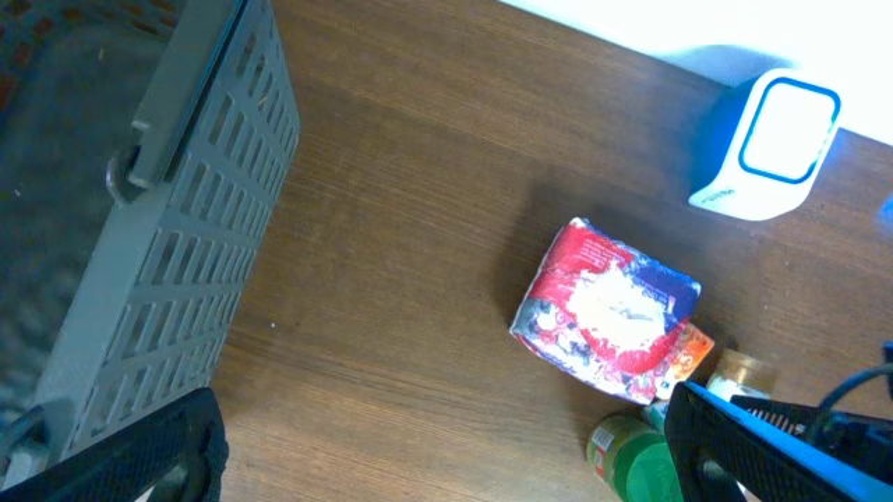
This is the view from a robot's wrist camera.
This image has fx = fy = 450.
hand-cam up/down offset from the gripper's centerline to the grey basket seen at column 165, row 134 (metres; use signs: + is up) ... 0.04
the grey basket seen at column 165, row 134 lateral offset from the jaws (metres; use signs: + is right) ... -0.11
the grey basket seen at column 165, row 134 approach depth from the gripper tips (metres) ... 0.11
